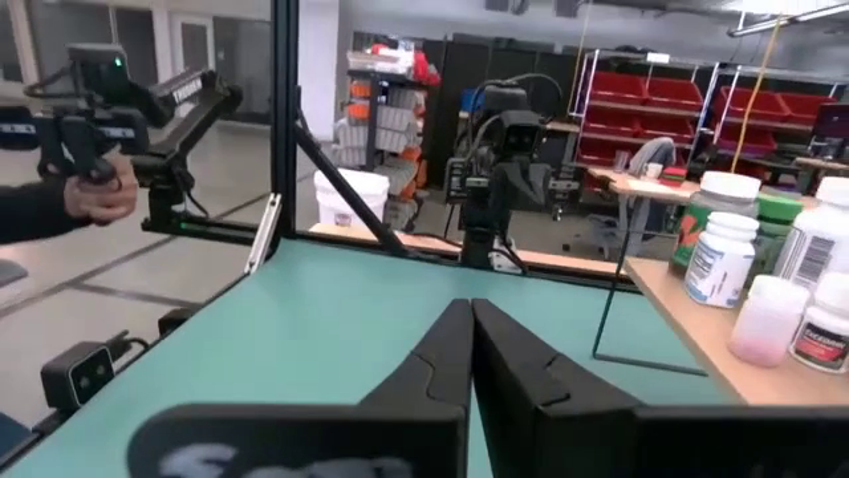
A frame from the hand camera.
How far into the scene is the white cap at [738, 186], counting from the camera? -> 42.1 centimetres
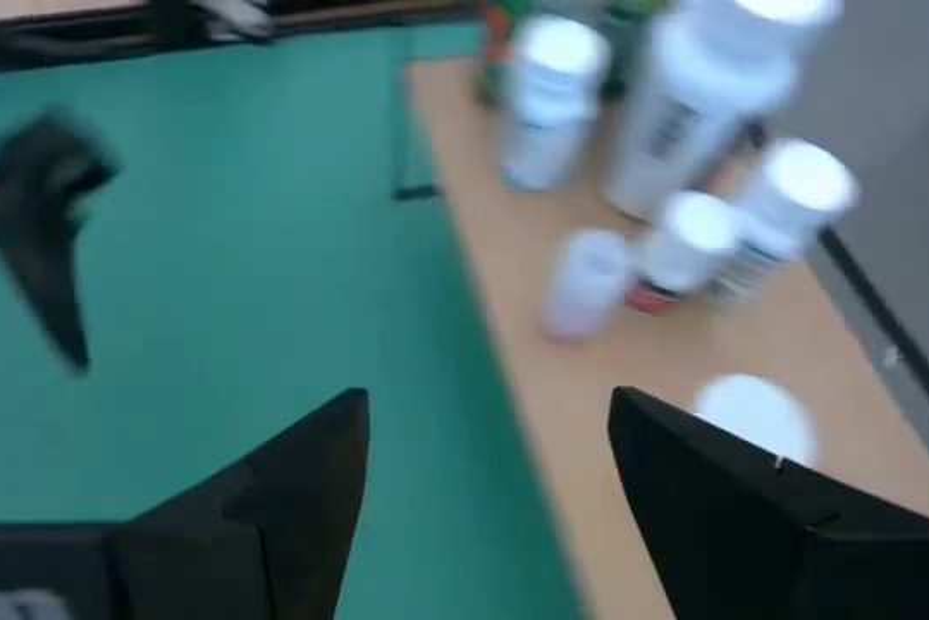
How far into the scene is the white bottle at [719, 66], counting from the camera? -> 23.8 centimetres
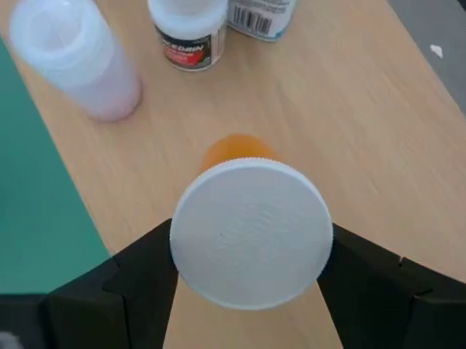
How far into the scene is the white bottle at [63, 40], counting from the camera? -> 10.7 centimetres
